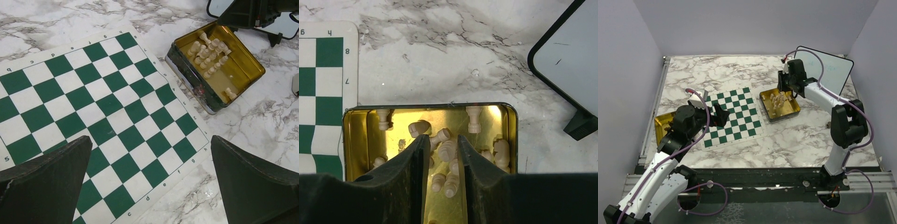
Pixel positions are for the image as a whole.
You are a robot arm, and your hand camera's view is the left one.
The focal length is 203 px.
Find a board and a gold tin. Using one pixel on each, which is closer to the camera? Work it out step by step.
Board: pixel (96, 107), depth ≈ 36.0 cm
Gold tin: pixel (184, 74), depth ≈ 42.8 cm
Compare the depths: 36.0 < 42.8
Closer: board
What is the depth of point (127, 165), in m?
0.34
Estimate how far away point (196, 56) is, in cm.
47.3
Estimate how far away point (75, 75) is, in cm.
37.0
